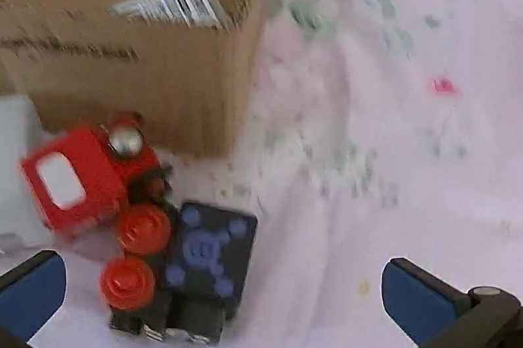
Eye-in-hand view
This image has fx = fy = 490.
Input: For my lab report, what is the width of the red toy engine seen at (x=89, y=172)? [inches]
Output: 1.7 inches
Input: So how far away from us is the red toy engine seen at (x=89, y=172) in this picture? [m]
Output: 0.159 metres
